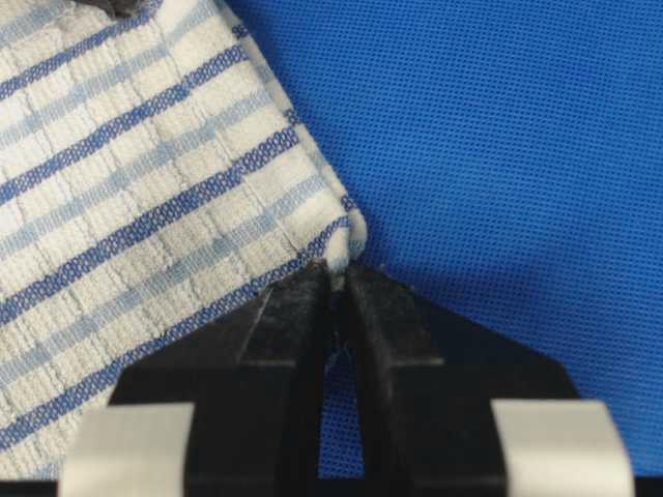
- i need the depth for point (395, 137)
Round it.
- approx. 7 inches
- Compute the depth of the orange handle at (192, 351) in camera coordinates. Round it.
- not in this picture
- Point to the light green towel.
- not in the image
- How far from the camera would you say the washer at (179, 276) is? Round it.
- not in frame
